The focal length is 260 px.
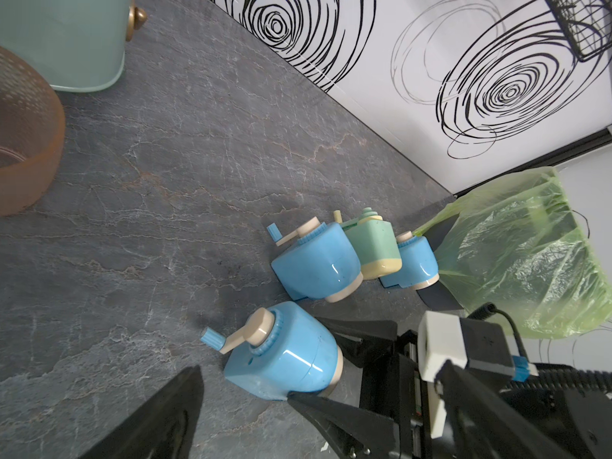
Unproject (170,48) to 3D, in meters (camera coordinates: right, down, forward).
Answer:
(-0.154, -0.194, 0.304)

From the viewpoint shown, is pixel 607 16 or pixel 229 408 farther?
pixel 607 16

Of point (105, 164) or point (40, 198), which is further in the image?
point (105, 164)

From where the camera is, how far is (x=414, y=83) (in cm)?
52.3

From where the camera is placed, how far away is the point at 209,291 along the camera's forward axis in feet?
0.809

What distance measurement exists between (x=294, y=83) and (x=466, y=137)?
488 mm

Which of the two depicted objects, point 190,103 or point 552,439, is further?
point 190,103

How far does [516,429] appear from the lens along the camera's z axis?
0.059m

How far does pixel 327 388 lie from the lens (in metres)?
0.201

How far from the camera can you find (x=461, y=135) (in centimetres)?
64.7

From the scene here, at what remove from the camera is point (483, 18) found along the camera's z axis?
0.418 metres

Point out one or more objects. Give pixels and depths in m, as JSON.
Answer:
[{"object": "pale green sharpener", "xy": [374, 246], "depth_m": 0.311}]

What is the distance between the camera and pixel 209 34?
0.350 m

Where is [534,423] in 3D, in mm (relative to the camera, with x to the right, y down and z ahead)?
(156, 124, 165)

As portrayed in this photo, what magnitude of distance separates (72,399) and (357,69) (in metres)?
0.571

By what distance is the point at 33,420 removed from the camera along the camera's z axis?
0.160 m

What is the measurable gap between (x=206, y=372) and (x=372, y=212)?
0.818 feet

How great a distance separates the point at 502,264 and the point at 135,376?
0.409 m
